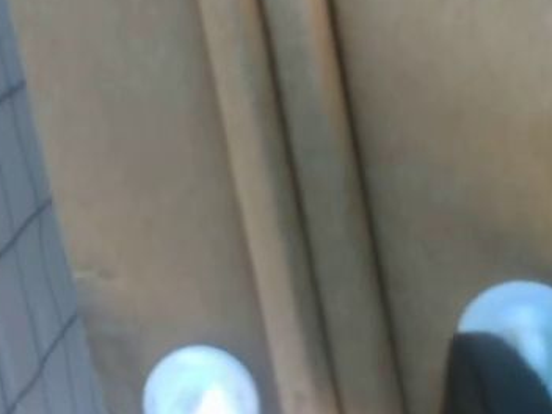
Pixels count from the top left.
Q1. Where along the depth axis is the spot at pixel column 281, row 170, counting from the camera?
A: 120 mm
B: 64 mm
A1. A

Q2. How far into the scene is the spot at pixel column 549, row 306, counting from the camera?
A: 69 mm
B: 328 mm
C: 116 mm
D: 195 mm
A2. C

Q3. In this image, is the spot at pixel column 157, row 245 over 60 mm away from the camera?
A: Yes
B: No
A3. A

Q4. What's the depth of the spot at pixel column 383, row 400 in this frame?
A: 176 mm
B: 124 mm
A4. B

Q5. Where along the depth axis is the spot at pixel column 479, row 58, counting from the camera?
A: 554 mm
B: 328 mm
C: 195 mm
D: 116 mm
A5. D

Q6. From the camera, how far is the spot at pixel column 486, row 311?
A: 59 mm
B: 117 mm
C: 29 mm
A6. B

